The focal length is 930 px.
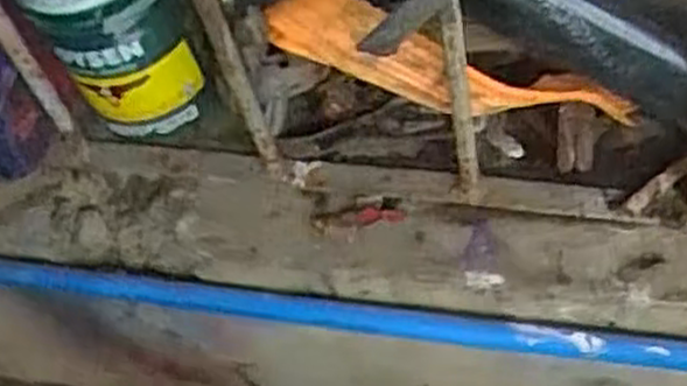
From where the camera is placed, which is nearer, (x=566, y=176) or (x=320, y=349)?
(x=566, y=176)

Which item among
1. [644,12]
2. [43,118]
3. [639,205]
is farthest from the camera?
[43,118]

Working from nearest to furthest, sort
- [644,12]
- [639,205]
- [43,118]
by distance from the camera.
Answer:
[644,12]
[639,205]
[43,118]

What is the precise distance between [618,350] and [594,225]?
88mm

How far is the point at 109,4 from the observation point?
25.31 inches

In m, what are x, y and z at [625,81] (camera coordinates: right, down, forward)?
(0.187, -0.074, 0.598)

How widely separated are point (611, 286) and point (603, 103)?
0.416 feet

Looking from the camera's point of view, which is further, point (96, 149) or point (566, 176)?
point (96, 149)

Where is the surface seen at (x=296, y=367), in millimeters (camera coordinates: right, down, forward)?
(-40, 155, 826)

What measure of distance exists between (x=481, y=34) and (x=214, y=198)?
0.774ft

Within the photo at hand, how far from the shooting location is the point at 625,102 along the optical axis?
62.3cm

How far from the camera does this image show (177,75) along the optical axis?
0.706m

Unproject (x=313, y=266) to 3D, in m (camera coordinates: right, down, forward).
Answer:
(-0.021, 0.053, 0.677)

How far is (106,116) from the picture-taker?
2.407ft

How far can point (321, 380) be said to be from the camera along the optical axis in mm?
843

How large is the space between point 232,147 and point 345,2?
165mm

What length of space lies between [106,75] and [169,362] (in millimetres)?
326

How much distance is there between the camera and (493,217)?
65.8 centimetres

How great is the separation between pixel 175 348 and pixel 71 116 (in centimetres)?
24.3

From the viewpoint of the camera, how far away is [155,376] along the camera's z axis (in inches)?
36.88

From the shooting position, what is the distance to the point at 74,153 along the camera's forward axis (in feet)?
2.403

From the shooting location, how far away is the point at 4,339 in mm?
962

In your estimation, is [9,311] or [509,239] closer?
[509,239]
